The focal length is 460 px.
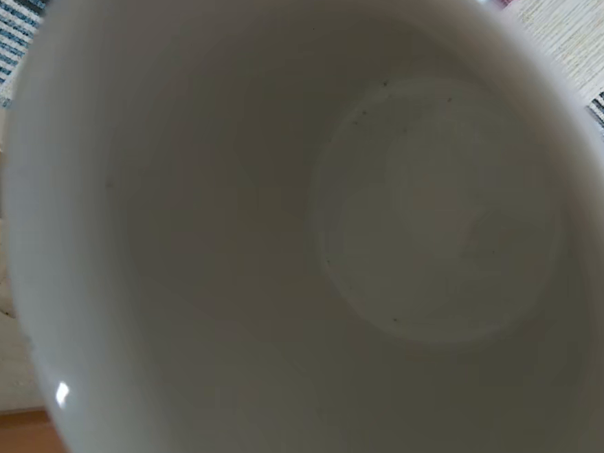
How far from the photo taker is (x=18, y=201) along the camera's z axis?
70 millimetres

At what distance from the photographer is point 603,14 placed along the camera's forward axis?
682 mm

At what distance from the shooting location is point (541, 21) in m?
0.719

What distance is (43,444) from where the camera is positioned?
336 mm

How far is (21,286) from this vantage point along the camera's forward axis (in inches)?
2.80
